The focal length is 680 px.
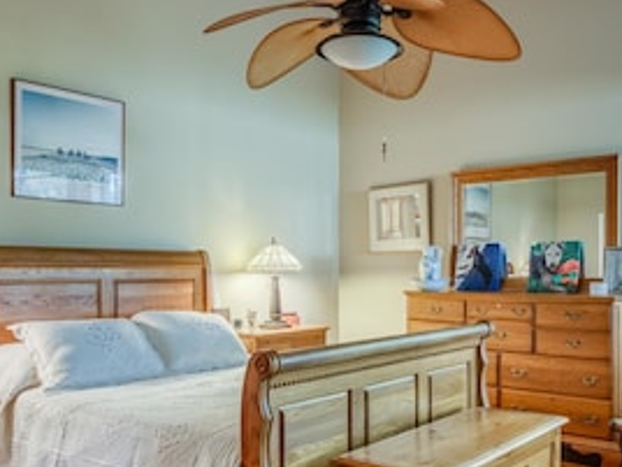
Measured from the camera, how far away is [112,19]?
176 inches

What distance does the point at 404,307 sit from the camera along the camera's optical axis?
5486mm

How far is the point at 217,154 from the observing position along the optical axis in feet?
16.6

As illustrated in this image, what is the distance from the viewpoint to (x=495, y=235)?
497 centimetres

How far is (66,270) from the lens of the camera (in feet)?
13.2

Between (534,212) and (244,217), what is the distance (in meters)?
2.14

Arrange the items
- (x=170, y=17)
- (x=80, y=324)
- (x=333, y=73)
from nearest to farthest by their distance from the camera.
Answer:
(x=80, y=324)
(x=170, y=17)
(x=333, y=73)

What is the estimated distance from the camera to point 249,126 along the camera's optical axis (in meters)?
5.29

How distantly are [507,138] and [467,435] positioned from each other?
2.94 meters

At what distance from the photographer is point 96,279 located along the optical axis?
4.16 m

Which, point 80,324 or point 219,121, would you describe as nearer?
point 80,324

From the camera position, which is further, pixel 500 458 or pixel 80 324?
pixel 80 324

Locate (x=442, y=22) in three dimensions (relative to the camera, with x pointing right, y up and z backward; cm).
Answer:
(47, 75, -245)

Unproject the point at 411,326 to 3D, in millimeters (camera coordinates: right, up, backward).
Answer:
(755, -696, -4955)

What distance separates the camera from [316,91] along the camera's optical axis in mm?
5902

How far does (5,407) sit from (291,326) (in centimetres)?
217

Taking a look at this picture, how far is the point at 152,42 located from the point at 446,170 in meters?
2.37

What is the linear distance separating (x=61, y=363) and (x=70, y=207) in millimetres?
1259

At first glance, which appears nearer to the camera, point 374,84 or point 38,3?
point 374,84

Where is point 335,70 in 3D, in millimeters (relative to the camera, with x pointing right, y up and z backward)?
(230, 1426, -6086)

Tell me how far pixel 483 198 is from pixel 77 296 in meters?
2.92

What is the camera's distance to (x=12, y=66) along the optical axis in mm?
4004

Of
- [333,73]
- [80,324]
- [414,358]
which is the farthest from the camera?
[333,73]
